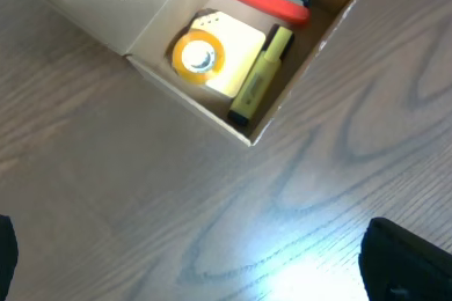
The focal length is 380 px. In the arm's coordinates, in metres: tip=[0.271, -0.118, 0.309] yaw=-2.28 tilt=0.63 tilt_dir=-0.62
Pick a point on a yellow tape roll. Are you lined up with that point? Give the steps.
Yellow tape roll: pixel (198, 56)
Spot straight below the gripper: (202, 184)
Offset right in the image ≈ -0.004 m
Offset up in the image ≈ 0.135 m
Image right, in the arm's axes = (cos(yaw), sin(yaw)) = (cos(-2.28), sin(-2.28)) = (-0.651, -0.759)
Image up, in the arm's axes = (-sin(yaw), cos(yaw)) = (0.759, -0.651)
Move = offset right · image right + offset up · image up = -0.004 · (-0.651, -0.759) + 0.135 · (0.759, -0.651) = (0.105, -0.085) m
Goal = tip + move = (0.271, -0.118) + (0.105, -0.085) = (0.376, -0.203) m
Distance to move = √(0.105² + (-0.085)²) = 0.135 m
Lined up (within 0.02 m)? 0.135 ≥ 0.02, so no
